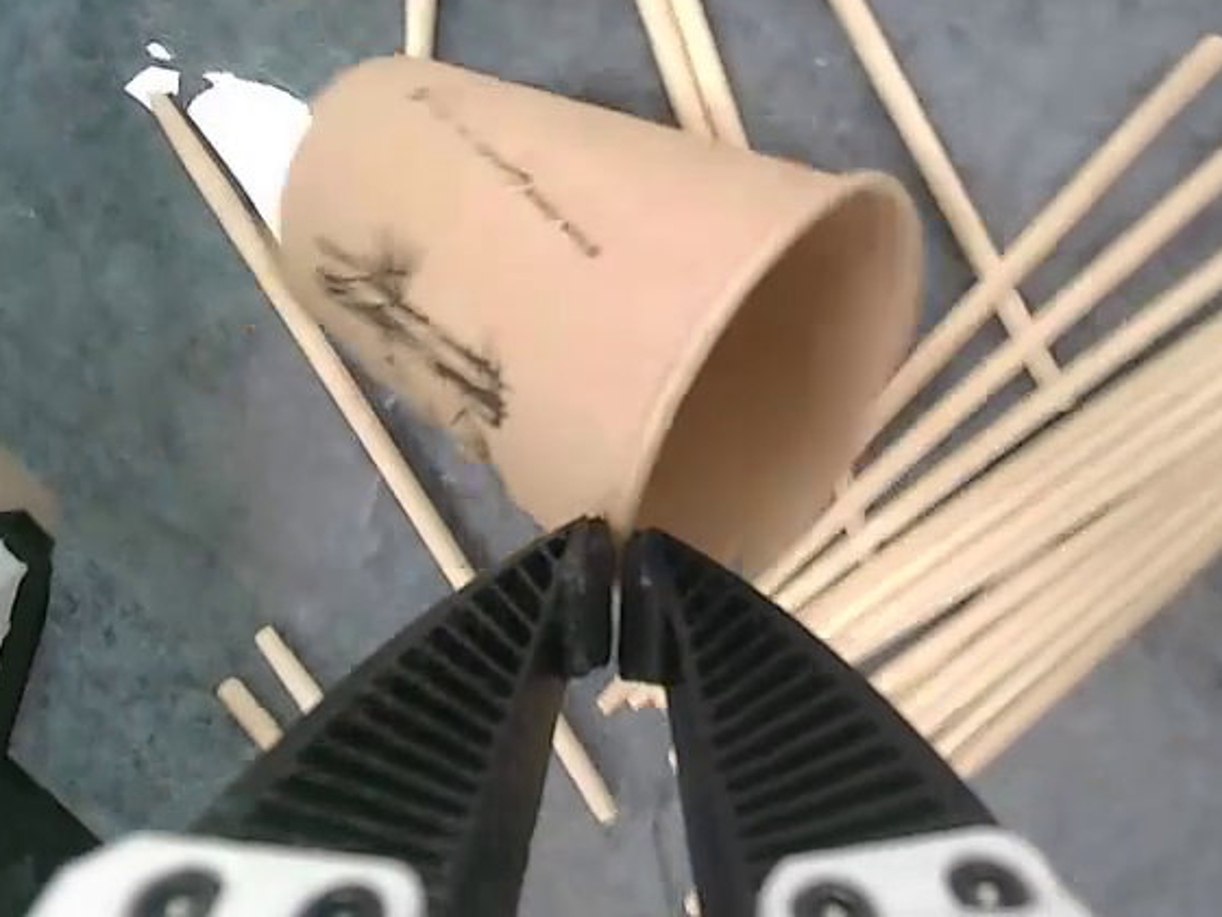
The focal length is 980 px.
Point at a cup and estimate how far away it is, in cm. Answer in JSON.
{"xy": [567, 288], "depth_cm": 14.1}
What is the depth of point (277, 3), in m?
0.195
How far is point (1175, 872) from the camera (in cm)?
26.0
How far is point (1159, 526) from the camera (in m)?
0.229
